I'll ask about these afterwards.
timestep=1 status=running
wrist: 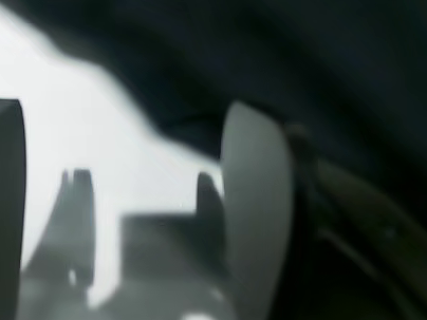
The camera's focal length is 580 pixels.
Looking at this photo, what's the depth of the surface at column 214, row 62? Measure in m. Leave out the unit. 0.192
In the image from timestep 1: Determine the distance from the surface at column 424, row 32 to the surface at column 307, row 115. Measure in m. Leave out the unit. 0.062
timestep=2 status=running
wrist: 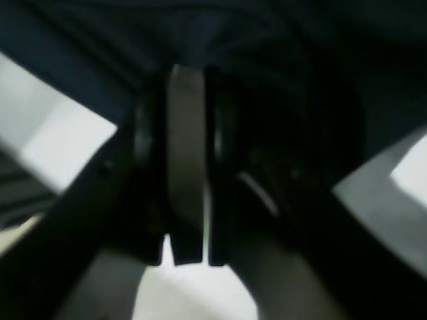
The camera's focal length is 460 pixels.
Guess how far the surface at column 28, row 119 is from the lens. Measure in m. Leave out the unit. 0.281
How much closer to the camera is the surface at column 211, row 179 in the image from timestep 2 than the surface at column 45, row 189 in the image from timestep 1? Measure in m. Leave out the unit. 0.115
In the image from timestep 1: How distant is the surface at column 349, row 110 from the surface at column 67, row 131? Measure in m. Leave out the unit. 0.098
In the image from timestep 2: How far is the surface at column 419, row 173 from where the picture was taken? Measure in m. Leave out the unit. 0.223
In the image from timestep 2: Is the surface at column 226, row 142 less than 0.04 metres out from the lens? nope
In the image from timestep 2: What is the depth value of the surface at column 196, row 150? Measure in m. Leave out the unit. 0.092
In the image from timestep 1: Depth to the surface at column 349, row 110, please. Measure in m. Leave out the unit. 0.202
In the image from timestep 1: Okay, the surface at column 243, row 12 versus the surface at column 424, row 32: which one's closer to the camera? surface at column 243, row 12
